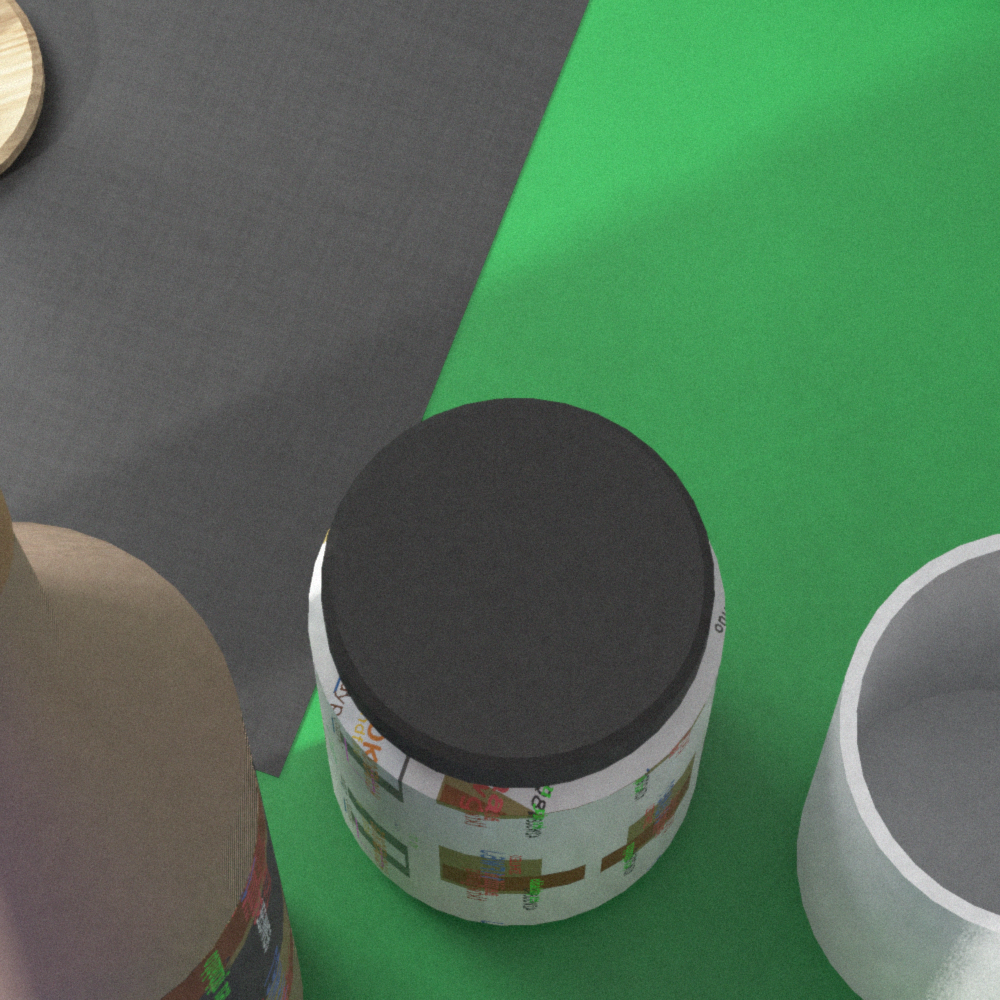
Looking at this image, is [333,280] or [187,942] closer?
[187,942]

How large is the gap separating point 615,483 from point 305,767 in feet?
0.426

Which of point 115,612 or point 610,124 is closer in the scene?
point 115,612

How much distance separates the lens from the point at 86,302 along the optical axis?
2.549ft

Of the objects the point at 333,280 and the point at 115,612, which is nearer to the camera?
the point at 115,612

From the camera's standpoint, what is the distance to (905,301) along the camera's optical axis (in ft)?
2.552

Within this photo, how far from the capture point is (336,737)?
2.192 feet

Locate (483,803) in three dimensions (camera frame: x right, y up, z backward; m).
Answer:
(-0.003, -0.054, -0.643)

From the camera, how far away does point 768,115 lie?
793mm

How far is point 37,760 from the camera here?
0.503m

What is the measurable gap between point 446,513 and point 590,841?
0.073m

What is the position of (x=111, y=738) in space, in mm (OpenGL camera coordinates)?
(-56, -34, -515)

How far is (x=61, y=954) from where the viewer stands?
1.748ft

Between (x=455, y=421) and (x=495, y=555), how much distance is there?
0.087 feet

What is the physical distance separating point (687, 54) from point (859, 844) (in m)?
0.218

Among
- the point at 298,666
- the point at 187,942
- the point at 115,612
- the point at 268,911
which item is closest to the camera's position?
the point at 115,612

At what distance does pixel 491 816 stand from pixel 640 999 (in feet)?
0.318

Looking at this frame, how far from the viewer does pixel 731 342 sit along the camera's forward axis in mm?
775

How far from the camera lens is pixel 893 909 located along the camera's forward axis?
25.92 inches

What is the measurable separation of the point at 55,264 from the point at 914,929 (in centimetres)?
24.7

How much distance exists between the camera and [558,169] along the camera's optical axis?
788 millimetres

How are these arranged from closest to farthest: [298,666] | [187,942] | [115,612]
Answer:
[115,612], [187,942], [298,666]

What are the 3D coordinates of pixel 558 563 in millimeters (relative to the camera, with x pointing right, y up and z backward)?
(10, -11, -638)
